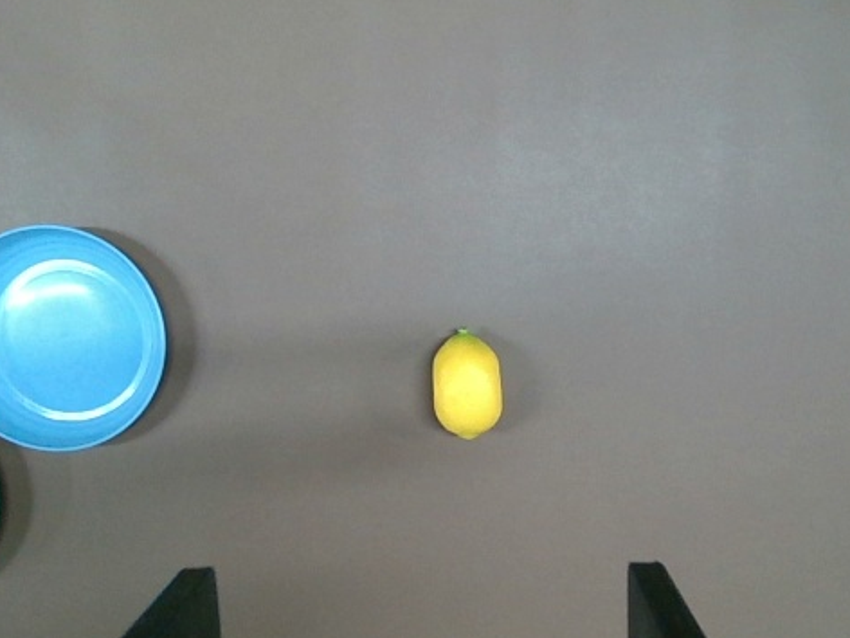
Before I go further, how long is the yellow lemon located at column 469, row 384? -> 0.090 m.
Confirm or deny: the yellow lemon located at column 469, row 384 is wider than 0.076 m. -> No.
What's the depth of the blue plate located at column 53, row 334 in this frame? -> 0.613 m.
